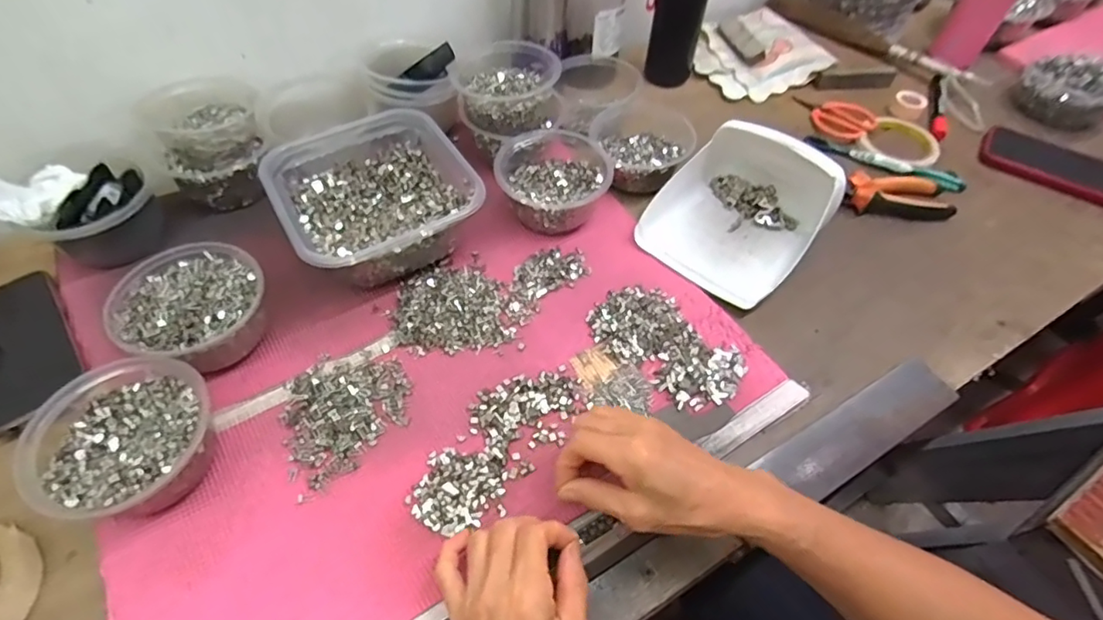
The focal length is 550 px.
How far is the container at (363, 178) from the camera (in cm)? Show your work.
Opposite edges: (291, 246), (472, 166)
True span ≈ 19.3 cm
Span in pixels = √((472 − 291)² + (246 − 166)²) = 198 px
Distance = focal length × true span / span in pixels = 550 × 19.3 / 198 = 53.6 cm
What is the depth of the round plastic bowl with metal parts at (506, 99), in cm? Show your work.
Opposite edges: (492, 43), (492, 158)
True span ≈ 12.6 cm
Span in pixels = 158 − 43 = 115 px
Distance = focal length × true span / span in pixels = 550 × 12.6 / 115 = 60.3 cm
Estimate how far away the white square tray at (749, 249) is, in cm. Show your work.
Opposite edges: (796, 138), (689, 281)
True span ≈ 18.2 cm
Span in pixels = √((796 − 689)² + (281 − 138)²) = 179 px
Distance = focal length × true span / span in pixels = 550 × 18.2 / 179 = 55.9 cm
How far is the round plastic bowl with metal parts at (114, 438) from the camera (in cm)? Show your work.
Opposite edges: (17, 440), (214, 440)
True span ≈ 14.3 cm
Span in pixels = 214 − 17 = 197 px
Distance = focal length × true span / span in pixels = 550 × 14.3 / 197 = 39.9 cm
